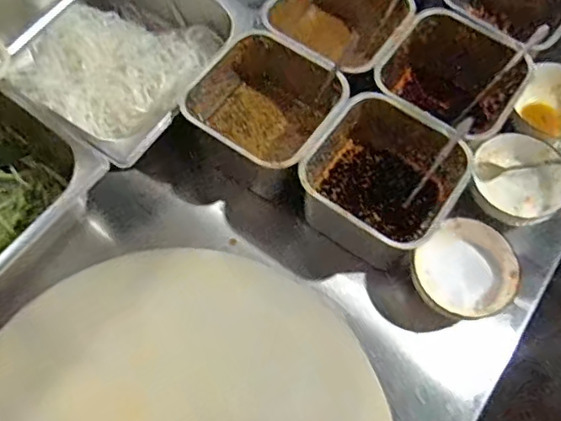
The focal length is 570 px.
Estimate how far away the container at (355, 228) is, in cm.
66.7
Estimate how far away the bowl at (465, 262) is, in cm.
64.9
